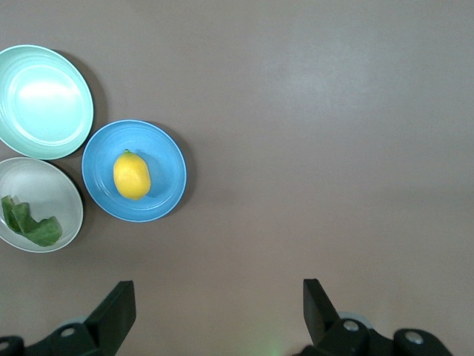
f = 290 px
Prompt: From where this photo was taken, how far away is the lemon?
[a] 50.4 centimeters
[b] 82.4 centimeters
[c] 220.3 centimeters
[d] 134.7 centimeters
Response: [a]

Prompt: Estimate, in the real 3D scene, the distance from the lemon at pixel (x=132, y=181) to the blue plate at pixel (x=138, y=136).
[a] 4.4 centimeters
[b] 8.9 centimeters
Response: [b]

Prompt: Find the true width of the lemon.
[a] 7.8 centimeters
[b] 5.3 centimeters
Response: [a]

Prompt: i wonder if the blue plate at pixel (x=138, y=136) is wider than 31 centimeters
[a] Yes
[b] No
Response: [b]

